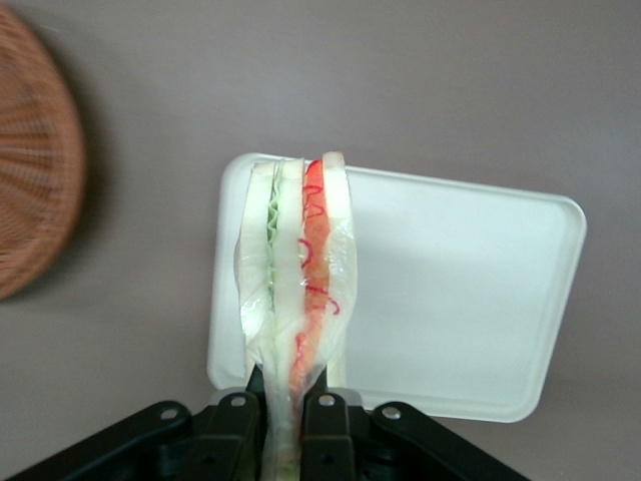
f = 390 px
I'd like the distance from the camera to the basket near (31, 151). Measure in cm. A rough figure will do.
37 centimeters

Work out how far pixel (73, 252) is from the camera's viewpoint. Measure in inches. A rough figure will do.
16 inches

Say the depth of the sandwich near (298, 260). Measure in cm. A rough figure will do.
16 centimeters

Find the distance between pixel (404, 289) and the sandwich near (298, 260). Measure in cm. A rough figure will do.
28 centimeters

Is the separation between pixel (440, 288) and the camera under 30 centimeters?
no

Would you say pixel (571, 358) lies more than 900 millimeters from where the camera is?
no

